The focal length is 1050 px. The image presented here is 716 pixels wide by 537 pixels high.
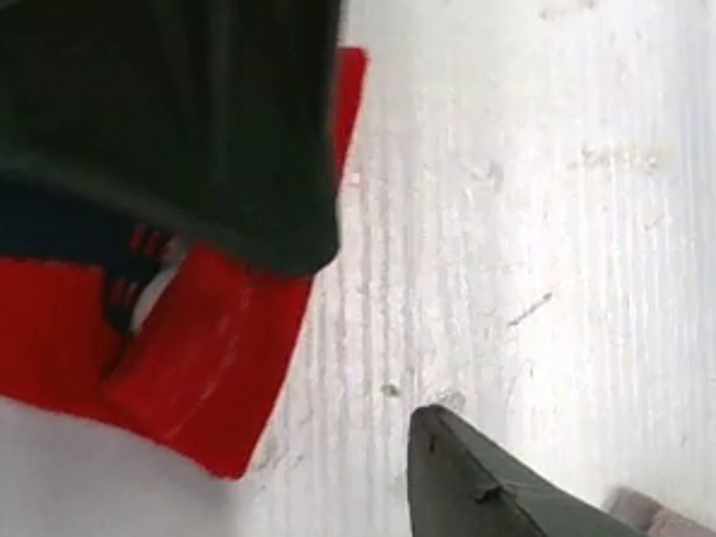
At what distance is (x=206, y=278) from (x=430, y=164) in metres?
0.06

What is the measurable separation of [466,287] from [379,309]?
0.02 meters

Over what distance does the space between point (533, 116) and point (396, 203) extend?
35mm

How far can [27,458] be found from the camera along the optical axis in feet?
0.66

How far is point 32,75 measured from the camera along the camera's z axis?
0.13 meters

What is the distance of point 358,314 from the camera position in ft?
0.72

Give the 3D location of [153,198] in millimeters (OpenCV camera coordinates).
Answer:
(-31, -10, 155)

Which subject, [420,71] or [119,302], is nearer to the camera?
[119,302]

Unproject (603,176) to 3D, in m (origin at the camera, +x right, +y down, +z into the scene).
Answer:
(0.052, -0.019, 0.232)

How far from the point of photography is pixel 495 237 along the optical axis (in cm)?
22.6

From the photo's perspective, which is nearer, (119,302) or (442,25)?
(119,302)

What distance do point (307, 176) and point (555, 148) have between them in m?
0.07

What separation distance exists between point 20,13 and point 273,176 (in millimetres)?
59

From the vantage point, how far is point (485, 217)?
0.23 metres

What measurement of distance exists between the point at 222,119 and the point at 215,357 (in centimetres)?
5.4

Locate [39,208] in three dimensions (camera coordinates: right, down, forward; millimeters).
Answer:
(-60, -11, 192)

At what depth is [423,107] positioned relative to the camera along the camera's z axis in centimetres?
22.1

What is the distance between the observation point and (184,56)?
0.485 feet

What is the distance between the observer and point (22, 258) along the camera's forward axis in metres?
0.19

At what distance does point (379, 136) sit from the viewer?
219mm
